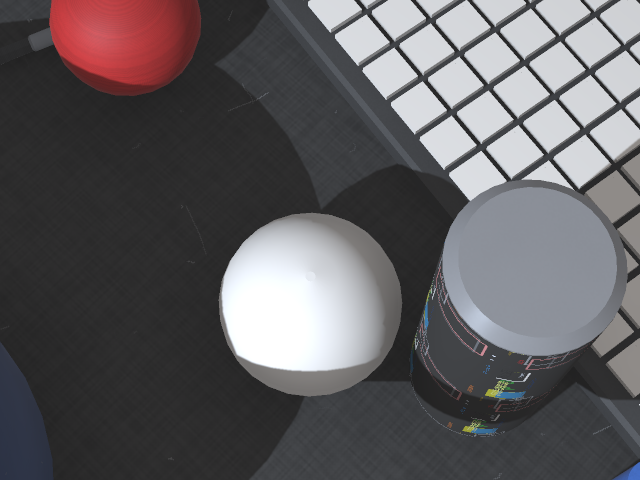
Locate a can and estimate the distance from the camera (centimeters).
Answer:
[514,304], 34.0 centimeters

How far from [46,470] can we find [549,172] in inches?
8.79

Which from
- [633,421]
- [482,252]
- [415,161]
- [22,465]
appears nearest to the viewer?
[482,252]

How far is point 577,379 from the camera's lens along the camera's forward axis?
464 mm

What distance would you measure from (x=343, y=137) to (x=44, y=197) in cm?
12.4

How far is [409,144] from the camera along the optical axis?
19.16 inches

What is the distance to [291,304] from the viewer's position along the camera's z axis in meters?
0.411

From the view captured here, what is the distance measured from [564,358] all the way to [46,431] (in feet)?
0.692

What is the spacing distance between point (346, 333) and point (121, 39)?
0.477 feet

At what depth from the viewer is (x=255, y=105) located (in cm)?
50.7

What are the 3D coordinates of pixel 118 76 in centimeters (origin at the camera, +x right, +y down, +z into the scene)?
(-7.8, -6.4, 47.2)

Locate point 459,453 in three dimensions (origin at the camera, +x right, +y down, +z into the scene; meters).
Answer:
(0.053, 0.081, 0.460)

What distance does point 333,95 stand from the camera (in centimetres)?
50.9

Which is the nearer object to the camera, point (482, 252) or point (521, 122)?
point (482, 252)

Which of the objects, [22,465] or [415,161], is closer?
[22,465]

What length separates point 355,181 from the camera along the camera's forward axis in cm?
49.6

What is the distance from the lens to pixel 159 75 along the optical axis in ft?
1.568

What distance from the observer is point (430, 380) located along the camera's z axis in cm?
42.3
